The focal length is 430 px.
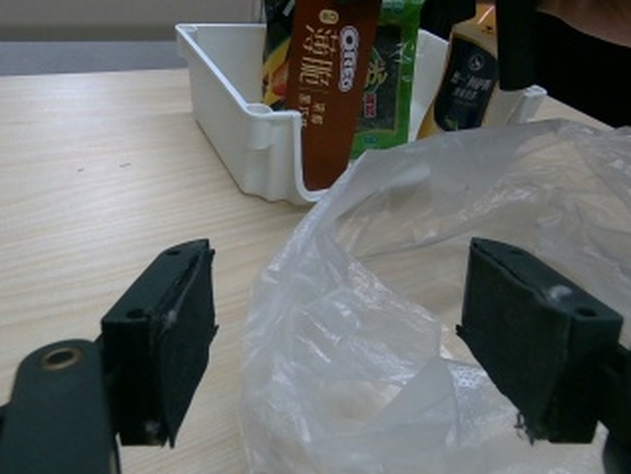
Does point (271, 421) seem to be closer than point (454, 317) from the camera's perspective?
Yes

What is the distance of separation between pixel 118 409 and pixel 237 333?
172 mm

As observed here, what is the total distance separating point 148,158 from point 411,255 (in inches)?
9.04

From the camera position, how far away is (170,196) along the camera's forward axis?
32.5 centimetres

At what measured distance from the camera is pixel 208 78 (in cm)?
33.6

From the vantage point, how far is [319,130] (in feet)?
1.034

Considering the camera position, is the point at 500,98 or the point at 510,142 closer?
the point at 510,142

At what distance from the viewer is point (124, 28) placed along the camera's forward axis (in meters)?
1.449

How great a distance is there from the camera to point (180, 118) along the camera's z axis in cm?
42.3

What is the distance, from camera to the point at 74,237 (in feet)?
0.899

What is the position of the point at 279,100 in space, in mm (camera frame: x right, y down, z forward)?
(-35, -131, 414)

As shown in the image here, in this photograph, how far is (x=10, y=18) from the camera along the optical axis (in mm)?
1268

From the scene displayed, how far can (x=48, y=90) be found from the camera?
42.6cm

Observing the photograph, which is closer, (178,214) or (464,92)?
(178,214)

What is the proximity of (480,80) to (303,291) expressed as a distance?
297mm

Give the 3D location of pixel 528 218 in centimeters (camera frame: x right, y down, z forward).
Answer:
(15.1, -1.4, 31.0)

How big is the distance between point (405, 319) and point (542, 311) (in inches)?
4.62

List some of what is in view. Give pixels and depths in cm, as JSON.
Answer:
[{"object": "green packet", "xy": [395, 66], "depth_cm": 37.9}, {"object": "carton", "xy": [333, 88], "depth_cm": 29.7}]
